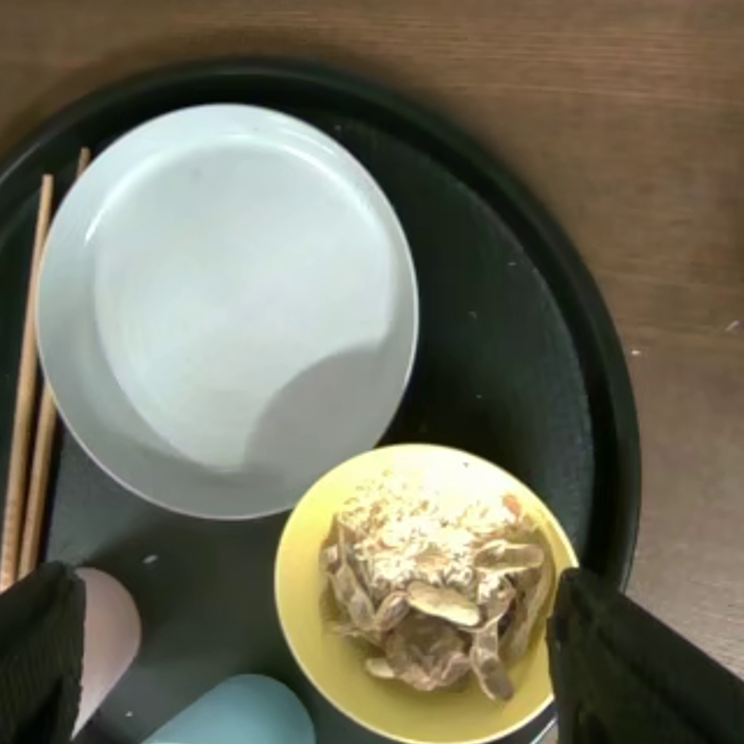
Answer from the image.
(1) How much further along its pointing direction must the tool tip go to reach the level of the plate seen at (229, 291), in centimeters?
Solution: Roughly 26.2 centimeters.
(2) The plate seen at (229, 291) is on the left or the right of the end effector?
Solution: Left!
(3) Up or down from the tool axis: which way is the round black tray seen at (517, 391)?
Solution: It's down in the gripper's frame.
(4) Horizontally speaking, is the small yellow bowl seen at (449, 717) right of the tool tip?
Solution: yes
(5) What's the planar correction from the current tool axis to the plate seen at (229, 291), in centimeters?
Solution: Shift 4.1 centimeters left and 6.1 centimeters down.
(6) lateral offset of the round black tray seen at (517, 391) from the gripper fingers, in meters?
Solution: From here, 0.086 meters right.
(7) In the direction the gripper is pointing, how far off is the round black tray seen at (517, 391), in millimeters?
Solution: Something like 212 millimeters.
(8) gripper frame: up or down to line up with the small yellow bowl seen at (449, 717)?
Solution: Move down.
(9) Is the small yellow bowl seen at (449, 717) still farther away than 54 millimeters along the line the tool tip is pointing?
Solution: yes
